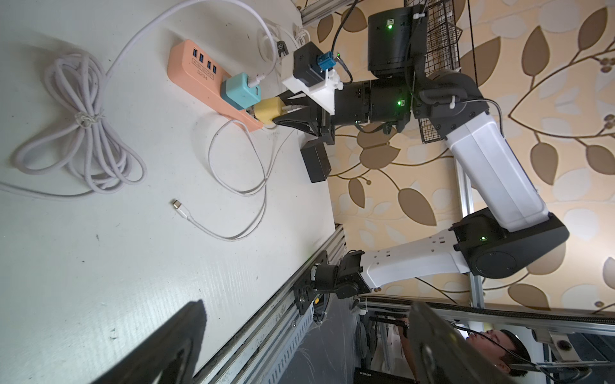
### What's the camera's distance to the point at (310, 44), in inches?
9.8in

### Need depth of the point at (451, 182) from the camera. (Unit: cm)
66.9cm

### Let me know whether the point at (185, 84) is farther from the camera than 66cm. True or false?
false

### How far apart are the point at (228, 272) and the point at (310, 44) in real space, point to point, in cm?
31.1cm

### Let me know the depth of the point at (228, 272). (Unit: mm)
326mm

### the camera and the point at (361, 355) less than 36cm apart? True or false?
false

